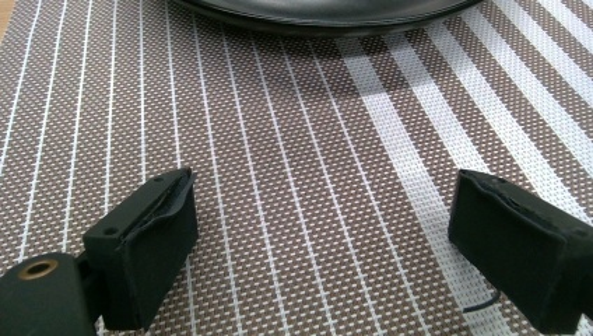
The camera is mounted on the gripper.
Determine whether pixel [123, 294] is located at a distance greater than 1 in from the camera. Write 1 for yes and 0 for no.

1

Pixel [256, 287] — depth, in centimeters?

9.2 cm

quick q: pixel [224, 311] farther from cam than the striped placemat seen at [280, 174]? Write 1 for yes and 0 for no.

0

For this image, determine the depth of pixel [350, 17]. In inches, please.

5.4 in

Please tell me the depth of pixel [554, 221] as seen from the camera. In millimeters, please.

60 mm

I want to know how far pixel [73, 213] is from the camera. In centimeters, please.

10.3 cm

